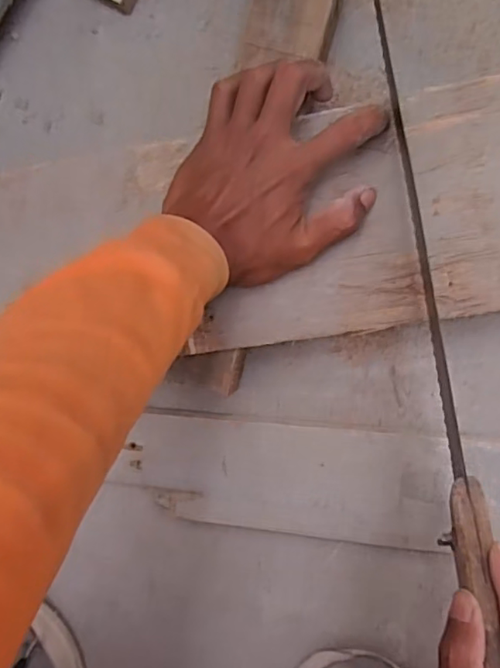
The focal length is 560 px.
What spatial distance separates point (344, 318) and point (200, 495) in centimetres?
17.5

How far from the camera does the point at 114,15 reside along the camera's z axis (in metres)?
0.443

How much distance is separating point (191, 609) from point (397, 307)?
29.3 cm

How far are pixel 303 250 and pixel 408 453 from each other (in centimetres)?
16.4

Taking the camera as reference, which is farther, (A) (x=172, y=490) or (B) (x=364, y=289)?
(A) (x=172, y=490)

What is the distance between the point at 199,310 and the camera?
30.8 centimetres

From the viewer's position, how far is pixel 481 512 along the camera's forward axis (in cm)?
29.2

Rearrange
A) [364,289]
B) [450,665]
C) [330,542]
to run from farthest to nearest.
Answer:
1. [330,542]
2. [364,289]
3. [450,665]

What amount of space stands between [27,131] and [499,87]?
13.74 inches

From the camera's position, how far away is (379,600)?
1.378 ft

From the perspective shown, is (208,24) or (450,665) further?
(208,24)

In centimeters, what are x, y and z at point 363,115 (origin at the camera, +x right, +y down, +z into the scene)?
(6.7, -12.8, 33.2)

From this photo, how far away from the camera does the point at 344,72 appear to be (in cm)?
41.4

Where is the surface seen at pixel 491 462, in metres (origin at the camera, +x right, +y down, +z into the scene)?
(0.168, 0.089, 0.381)

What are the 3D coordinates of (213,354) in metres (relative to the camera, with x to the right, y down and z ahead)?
(-0.026, 0.015, 0.404)

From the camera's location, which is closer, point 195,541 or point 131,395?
point 131,395

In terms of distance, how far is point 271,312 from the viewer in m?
0.387

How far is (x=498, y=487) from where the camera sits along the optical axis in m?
0.380

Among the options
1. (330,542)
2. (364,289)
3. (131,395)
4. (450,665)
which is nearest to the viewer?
(131,395)

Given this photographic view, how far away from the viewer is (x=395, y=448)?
15.67 inches

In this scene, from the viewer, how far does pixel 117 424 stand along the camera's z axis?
0.228 meters

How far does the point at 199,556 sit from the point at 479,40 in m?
0.438

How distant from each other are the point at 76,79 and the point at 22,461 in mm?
367
